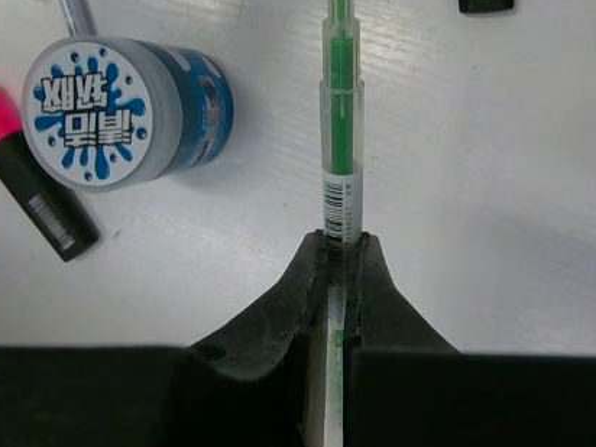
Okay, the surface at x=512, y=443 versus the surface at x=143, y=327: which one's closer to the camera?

the surface at x=512, y=443

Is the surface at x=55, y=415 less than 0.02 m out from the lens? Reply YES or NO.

NO

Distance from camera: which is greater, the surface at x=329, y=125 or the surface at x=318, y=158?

the surface at x=318, y=158

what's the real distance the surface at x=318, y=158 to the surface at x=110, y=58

0.105 m

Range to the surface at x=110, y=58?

0.226 m

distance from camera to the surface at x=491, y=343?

0.275 m

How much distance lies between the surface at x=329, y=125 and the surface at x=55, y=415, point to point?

0.098 m

